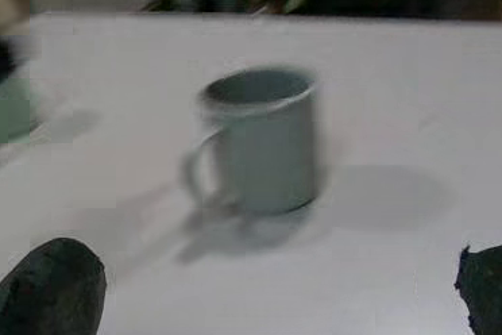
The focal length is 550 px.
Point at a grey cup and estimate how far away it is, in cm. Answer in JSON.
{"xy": [259, 111], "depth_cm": 32.1}
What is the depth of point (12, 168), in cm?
49.9
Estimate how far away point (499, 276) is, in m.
0.087
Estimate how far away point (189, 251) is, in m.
0.347
